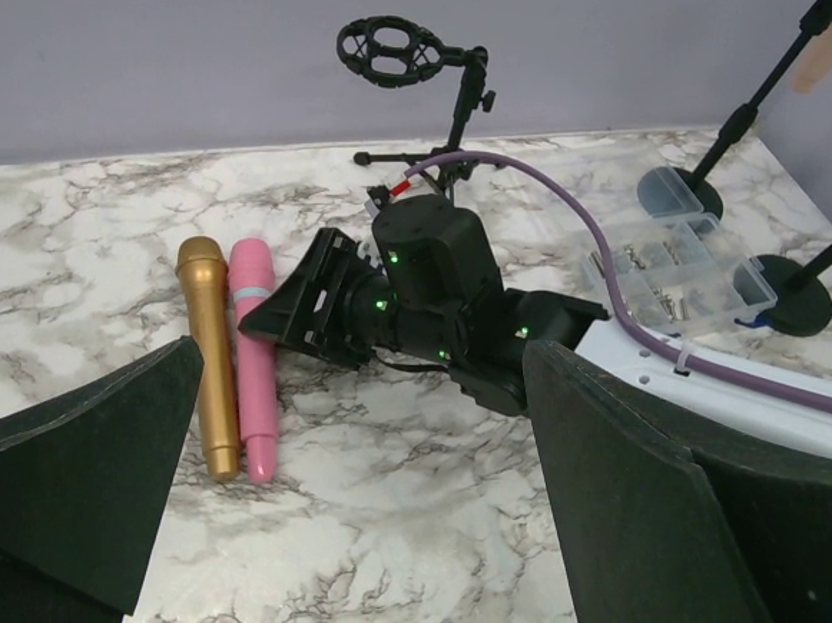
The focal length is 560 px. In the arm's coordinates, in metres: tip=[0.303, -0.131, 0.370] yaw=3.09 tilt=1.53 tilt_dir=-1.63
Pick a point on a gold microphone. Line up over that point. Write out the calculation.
Gold microphone: pixel (202, 265)
Spot straight below the gripper: (315, 587)
Error right in the picture ≈ -0.129 m
Error up in the picture ≈ 0.262 m
Picture right, in the arm's axes = (cos(yaw), sin(yaw)) = (cos(3.09), sin(3.09)) = (-0.999, 0.052)
Picture up, in the arm's axes = (-sin(yaw), cos(yaw)) = (-0.052, -0.999)
Move = error right × picture right + error up × picture up = -0.129 × (-0.999, 0.052) + 0.262 × (-0.052, -0.999) = (0.115, -0.268) m
Target = tip + move = (0.303, -0.131) + (0.115, -0.268) = (0.418, -0.399) m
Length of the move = √(0.115² + (-0.268)²) = 0.292 m
Lined up to begin with (within 0.02 m)? 0.292 ≥ 0.02, so no
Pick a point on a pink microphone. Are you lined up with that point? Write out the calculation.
Pink microphone: pixel (249, 258)
Spot straight below the gripper: (315, 587)
Error right in the picture ≈ -0.087 m
Error up in the picture ≈ 0.277 m
Picture right, in the arm's axes = (cos(yaw), sin(yaw)) = (cos(3.09), sin(3.09)) = (-0.999, 0.052)
Picture up, in the arm's axes = (-sin(yaw), cos(yaw)) = (-0.052, -0.999)
Move = error right × picture right + error up × picture up = -0.087 × (-0.999, 0.052) + 0.277 × (-0.052, -0.999) = (0.073, -0.281) m
Target = tip + move = (0.303, -0.131) + (0.073, -0.281) = (0.376, -0.412) m
Length of the move = √(0.073² + (-0.281)²) = 0.290 m
Lined up (within 0.02 m)? 0.290 ≥ 0.02, so no
